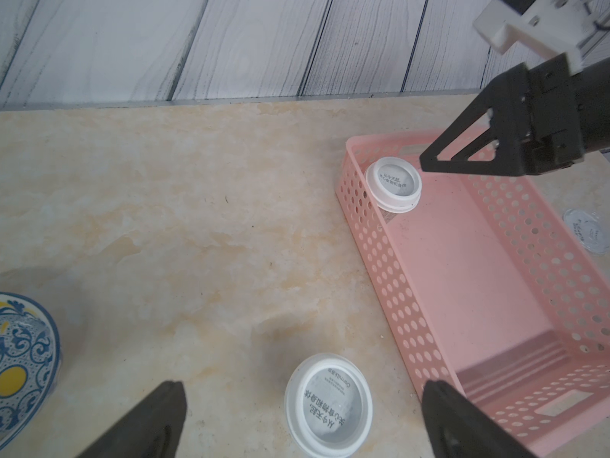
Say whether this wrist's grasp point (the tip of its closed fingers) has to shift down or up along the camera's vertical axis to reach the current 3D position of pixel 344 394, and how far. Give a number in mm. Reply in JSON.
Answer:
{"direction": "down", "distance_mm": 73}

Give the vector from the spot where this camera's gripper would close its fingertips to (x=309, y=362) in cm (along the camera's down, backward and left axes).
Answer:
(5.1, -11.8, -0.7)

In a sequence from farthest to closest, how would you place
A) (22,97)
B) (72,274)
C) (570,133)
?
(22,97)
(72,274)
(570,133)

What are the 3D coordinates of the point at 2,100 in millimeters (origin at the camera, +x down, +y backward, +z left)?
(-164, -342, 413)

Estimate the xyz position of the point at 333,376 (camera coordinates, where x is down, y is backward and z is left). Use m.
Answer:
(0.115, -0.210, -0.024)

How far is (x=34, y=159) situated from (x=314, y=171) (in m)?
0.366

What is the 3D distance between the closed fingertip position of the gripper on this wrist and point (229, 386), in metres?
0.192

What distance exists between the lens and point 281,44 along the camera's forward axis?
1.382 ft

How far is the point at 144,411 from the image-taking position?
71 mm

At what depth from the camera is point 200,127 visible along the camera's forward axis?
0.395 meters

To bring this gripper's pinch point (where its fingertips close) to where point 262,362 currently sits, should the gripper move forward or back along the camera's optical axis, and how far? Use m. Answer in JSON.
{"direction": "forward", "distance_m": 0.169}

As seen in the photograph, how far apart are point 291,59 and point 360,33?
12.4 centimetres

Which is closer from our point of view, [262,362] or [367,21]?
[262,362]

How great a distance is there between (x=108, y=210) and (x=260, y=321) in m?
0.224

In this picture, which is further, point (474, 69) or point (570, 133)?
point (474, 69)

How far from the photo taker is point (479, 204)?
0.424 m

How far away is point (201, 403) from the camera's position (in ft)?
0.770

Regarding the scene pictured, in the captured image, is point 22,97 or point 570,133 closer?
point 570,133

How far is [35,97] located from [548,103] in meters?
0.576

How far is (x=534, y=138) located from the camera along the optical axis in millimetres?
188

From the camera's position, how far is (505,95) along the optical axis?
0.625 ft

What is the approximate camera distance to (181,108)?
40.5 centimetres

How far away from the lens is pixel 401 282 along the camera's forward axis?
270mm

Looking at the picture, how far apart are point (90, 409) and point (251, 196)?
26.5cm

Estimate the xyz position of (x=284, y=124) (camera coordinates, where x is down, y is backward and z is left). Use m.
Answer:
(-0.161, -0.434, 0.034)

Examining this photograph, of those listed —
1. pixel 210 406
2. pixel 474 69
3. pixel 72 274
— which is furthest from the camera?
pixel 474 69

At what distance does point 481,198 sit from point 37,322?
0.565m
